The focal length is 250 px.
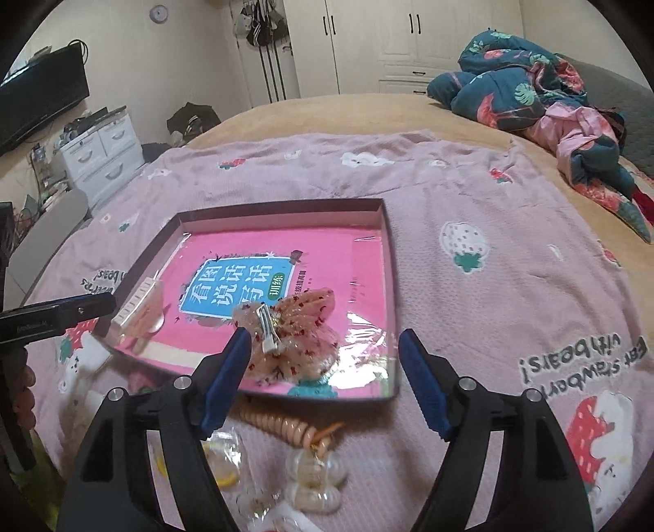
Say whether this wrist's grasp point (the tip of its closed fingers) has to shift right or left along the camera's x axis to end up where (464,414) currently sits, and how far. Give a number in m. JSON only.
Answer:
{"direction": "right", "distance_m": 0.042}

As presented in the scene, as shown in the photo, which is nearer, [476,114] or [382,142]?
[382,142]

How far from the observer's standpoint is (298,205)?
30.6 centimetres

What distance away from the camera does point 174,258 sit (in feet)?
1.022

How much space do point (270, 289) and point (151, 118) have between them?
7.501 ft

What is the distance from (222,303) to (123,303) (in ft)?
0.460

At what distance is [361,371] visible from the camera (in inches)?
7.10

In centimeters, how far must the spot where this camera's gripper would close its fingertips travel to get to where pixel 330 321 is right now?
8.7

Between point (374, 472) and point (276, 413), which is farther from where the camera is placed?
point (276, 413)

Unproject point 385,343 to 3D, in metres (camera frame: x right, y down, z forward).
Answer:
(0.049, 0.060, 0.193)

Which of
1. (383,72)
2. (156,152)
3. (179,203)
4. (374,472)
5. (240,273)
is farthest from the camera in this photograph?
(383,72)

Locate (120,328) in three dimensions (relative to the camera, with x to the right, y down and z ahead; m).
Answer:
(-0.203, 0.059, 0.183)

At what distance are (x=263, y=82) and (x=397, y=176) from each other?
3.167m

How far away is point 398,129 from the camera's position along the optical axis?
2.027 feet

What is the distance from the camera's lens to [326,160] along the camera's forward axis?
43.6 cm

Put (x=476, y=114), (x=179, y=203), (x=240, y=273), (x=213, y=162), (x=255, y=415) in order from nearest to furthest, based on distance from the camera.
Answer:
(x=255, y=415) < (x=240, y=273) < (x=179, y=203) < (x=213, y=162) < (x=476, y=114)

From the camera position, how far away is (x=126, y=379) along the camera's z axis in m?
0.184

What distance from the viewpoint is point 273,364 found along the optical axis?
17.2 centimetres

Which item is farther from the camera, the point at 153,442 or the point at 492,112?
the point at 492,112

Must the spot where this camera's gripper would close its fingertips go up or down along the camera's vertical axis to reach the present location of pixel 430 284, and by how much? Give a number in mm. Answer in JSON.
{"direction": "up", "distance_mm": 22}

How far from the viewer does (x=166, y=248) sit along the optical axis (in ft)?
1.022

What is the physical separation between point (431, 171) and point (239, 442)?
45.1 centimetres

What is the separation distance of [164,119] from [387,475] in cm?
257.2

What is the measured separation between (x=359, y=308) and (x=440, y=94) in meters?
1.207

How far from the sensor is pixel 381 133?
0.598m

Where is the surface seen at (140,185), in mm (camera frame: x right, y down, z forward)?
(-525, -237, 545)

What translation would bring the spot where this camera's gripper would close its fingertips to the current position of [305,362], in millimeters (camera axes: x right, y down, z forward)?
(-15, 30, 42)
